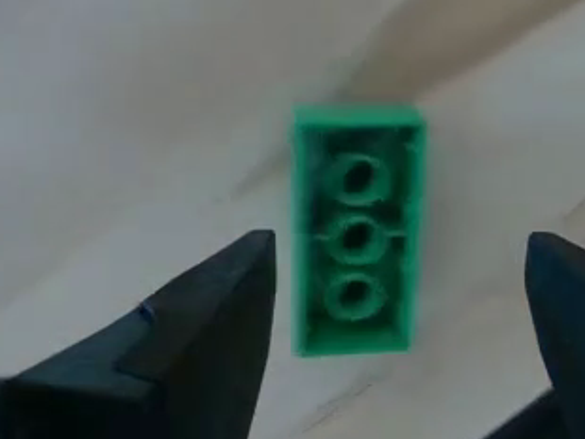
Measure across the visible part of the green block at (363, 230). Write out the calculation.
Physical size: about 3.1 cm
Edge pixels: (295, 230), (417, 230)
Size in pixels = 417 - 295 = 122 px
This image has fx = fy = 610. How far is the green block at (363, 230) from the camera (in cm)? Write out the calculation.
Depth = focal length * physical size / size in pixels = 610 * 3.1 / 122 = 15.5 cm
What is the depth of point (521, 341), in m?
0.203
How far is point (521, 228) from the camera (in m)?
0.189
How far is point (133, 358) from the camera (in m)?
0.062
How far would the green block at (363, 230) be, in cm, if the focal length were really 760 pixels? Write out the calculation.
Depth = focal length * physical size / size in pixels = 760 * 3.1 / 122 = 19.3 cm
